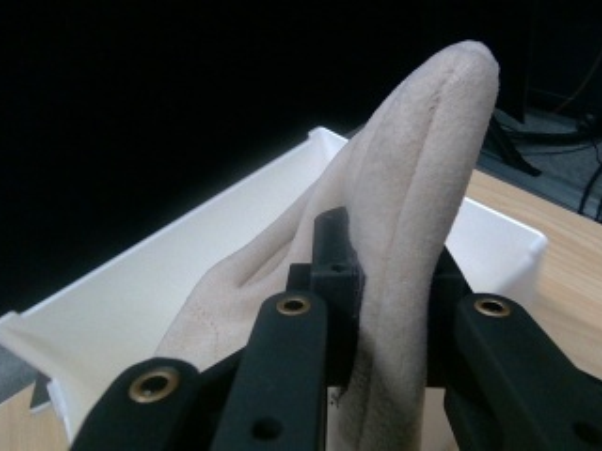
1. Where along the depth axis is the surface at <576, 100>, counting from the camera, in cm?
about 123.7 cm
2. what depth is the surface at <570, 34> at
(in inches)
about 44.7 in
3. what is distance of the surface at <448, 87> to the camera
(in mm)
about 73 mm
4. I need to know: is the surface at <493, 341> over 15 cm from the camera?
no
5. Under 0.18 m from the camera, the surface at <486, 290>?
no
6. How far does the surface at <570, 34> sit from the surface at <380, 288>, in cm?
about 142.8 cm
